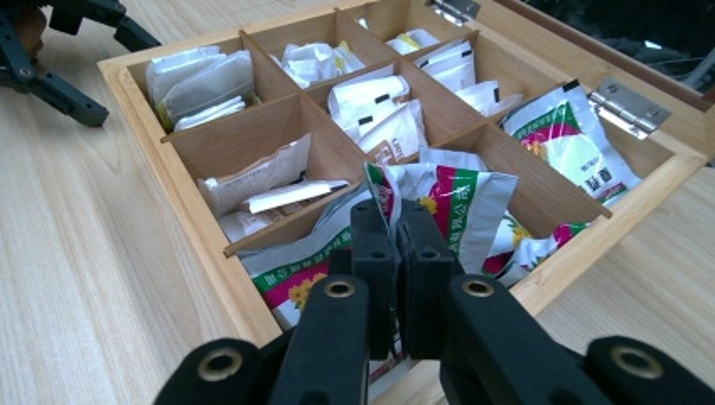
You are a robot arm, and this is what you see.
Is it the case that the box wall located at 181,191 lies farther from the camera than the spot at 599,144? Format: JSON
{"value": false}

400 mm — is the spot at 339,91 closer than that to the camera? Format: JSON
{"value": true}

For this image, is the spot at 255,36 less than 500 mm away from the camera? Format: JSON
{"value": true}

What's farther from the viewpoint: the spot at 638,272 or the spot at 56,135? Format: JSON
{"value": "spot at 56,135"}

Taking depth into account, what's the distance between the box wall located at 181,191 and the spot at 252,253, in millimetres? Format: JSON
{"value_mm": 43}

